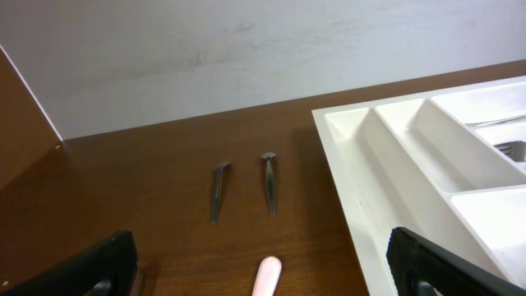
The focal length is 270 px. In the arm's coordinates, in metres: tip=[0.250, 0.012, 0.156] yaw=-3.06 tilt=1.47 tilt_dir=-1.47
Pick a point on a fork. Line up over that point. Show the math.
Fork: at (512, 148)
Going straight down, the gripper lands: below the image
Error right in the image ≈ 0.298 m
Error up in the image ≈ 0.228 m
Image right, in the arm's axes = (cos(yaw), sin(yaw)) = (cos(-3.06), sin(-3.06)) = (-0.997, -0.082)
Image up, in the arm's axes = (-sin(yaw), cos(yaw)) = (0.082, -0.997)
Move = error right × image right + error up × image up = 0.298 × (-0.997, -0.082) + 0.228 × (0.082, -0.997) = (-0.278, -0.252) m
New position = tip + move = (0.250, 0.012) + (-0.278, -0.252) = (-0.028, -0.240) m
Length of the move = √((-0.278)² + (-0.252)²) = 0.375 m
Lined up before moving (within 0.02 m)? 0.375 ≥ 0.02, so no
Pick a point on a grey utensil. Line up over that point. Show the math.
Grey utensil: at (216, 198)
Going straight down, the gripper lands: below the image
Error right in the image ≈ -0.096 m
Error up in the image ≈ 0.214 m
Image right, in the arm's axes = (cos(yaw), sin(yaw)) = (cos(-3.06), sin(-3.06)) = (-0.997, -0.082)
Image up, in the arm's axes = (-sin(yaw), cos(yaw)) = (0.082, -0.997)
Move = error right × image right + error up × image up = -0.096 × (-0.997, -0.082) + 0.214 × (0.082, -0.997) = (0.113, -0.205) m
New position = tip + move = (0.250, 0.012) + (0.113, -0.205) = (0.363, -0.193) m
Length of the move = √(0.113² + (-0.205)²) = 0.234 m
Lined up before moving (within 0.02 m)? 0.234 ≥ 0.02, so no
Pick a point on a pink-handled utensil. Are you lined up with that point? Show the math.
Pink-handled utensil: at (269, 270)
Going straight down, the gripper lands: below the image
Error right in the image ≈ -0.023 m
Error up in the image ≈ 0.092 m
Image right, in the arm's axes = (cos(yaw), sin(yaw)) = (cos(-3.06), sin(-3.06)) = (-0.997, -0.082)
Image up, in the arm's axes = (-sin(yaw), cos(yaw)) = (0.082, -0.997)
Move = error right × image right + error up × image up = -0.023 × (-0.997, -0.082) + 0.092 × (0.082, -0.997) = (0.030, -0.090) m
New position = tip + move = (0.250, 0.012) + (0.030, -0.090) = (0.280, -0.078) m
Length of the move = √(0.030² + (-0.090)²) = 0.095 m
Lined up (within 0.02 m)? 0.095 ≥ 0.02, so no
